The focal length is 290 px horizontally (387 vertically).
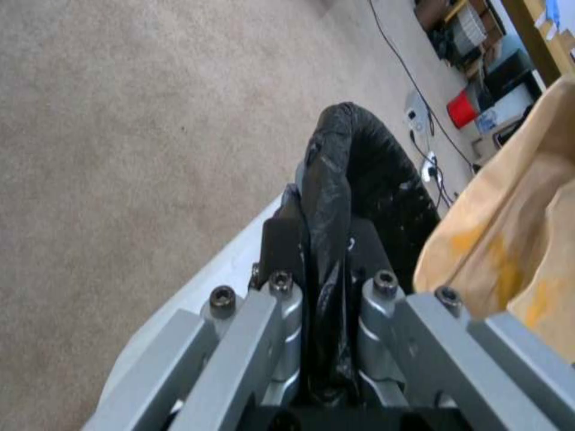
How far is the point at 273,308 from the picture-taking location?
0.254 ft

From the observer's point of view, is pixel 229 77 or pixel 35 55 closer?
pixel 35 55

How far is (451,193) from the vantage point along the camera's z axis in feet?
5.590

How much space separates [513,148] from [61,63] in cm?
67.0

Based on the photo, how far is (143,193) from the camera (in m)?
0.534

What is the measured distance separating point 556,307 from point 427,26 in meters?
3.253

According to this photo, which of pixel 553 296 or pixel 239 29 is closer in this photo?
pixel 553 296

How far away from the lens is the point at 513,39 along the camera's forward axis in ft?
11.209

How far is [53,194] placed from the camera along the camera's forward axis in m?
0.444

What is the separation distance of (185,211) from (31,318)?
262 millimetres

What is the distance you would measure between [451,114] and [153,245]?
8.073ft

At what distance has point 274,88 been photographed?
91.1 centimetres

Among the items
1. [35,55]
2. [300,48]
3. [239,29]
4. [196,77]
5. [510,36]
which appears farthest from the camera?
[510,36]

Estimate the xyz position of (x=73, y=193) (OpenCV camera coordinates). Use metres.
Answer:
(-0.345, -0.026, 0.460)

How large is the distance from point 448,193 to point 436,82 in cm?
109.8

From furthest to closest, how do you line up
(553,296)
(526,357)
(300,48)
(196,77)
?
1. (300,48)
2. (196,77)
3. (553,296)
4. (526,357)

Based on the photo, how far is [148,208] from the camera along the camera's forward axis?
532 mm

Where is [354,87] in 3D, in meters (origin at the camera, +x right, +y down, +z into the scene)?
(0.299, -0.433, 1.312)

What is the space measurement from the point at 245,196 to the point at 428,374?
2.091ft

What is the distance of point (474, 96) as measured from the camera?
222.2cm

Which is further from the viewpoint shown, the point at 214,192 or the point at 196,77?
the point at 196,77

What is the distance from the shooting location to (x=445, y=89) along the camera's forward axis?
2587 millimetres

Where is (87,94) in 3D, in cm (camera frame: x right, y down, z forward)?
(-37.0, -16.7, 52.8)
